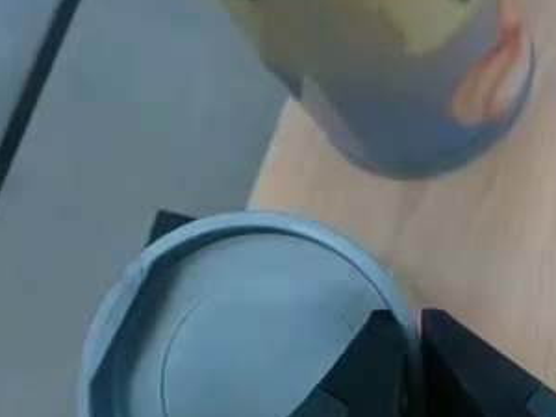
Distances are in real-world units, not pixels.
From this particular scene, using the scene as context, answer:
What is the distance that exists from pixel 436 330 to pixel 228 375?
0.044 meters

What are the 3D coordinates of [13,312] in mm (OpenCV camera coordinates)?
(-601, 241, 1453)

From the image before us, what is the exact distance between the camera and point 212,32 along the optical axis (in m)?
1.424

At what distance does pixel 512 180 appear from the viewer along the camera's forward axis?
14.9 cm

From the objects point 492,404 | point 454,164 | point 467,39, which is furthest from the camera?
point 454,164

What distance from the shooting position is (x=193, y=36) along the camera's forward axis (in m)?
1.444

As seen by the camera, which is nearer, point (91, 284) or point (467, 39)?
point (467, 39)

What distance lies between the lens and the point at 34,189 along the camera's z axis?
1.528 metres

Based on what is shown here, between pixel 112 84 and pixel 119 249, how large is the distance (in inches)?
16.32

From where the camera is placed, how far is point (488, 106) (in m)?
0.136

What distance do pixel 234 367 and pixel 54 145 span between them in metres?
1.526

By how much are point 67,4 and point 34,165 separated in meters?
0.438

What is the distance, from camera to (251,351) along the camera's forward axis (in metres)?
0.116

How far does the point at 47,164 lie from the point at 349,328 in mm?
1535

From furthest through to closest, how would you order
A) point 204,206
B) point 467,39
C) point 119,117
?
point 119,117
point 204,206
point 467,39

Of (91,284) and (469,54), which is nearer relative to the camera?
(469,54)

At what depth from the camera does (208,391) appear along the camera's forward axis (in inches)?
4.63

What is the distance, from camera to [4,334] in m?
1.448

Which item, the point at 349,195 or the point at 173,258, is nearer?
the point at 173,258

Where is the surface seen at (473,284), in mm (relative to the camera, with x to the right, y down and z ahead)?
(50, 19, 147)

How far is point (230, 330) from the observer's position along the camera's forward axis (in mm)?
118

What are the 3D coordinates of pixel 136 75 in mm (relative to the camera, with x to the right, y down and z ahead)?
(-329, -314, 1487)

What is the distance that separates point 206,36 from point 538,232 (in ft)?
4.477
